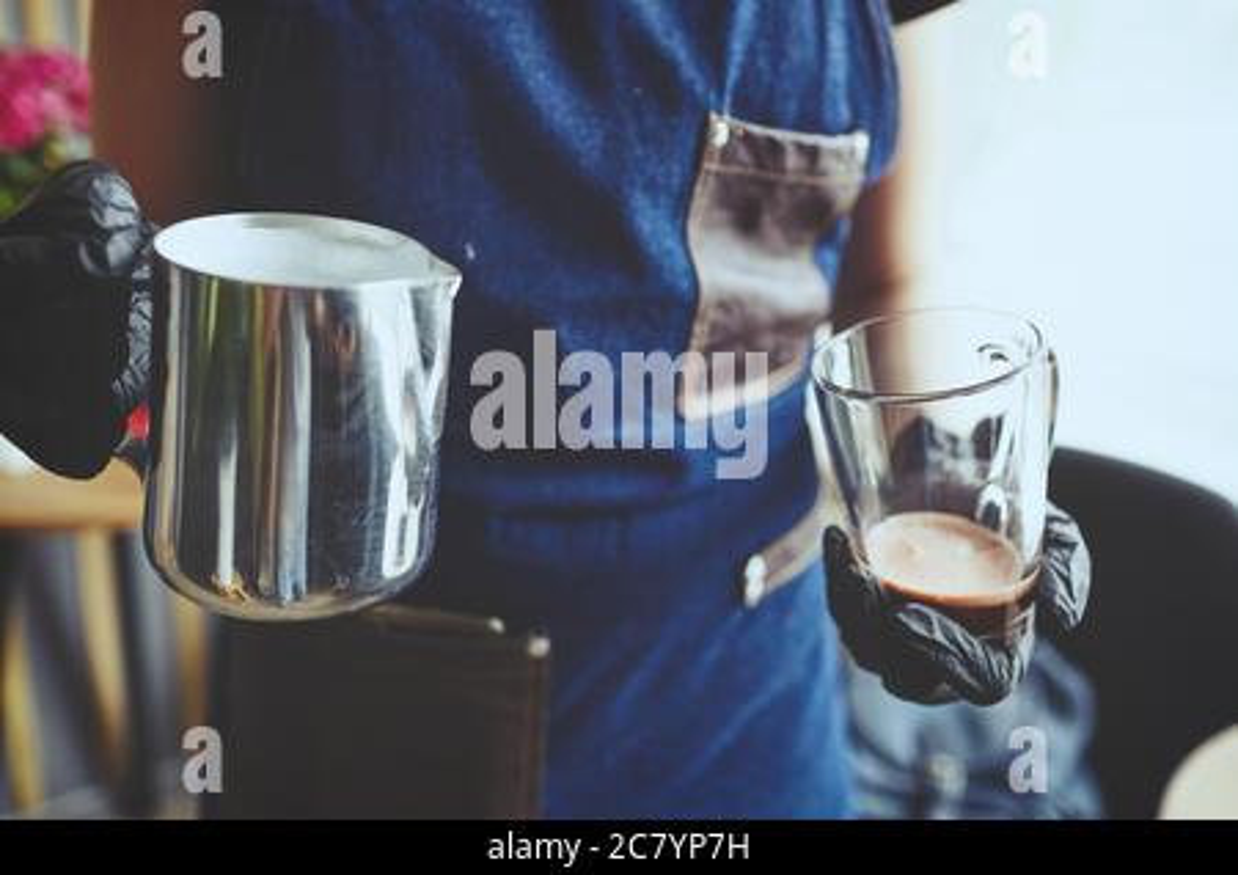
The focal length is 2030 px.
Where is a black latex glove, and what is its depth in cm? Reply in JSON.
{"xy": [936, 636], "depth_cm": 69.2}
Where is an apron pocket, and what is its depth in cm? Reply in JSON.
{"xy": [763, 254], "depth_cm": 81.3}
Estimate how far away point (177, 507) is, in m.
0.65
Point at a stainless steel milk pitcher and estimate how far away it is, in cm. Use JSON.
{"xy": [295, 411], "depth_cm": 63.5}
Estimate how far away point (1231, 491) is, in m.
0.91
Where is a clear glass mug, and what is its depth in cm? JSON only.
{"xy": [945, 458], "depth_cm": 73.1}
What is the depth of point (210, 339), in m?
0.63
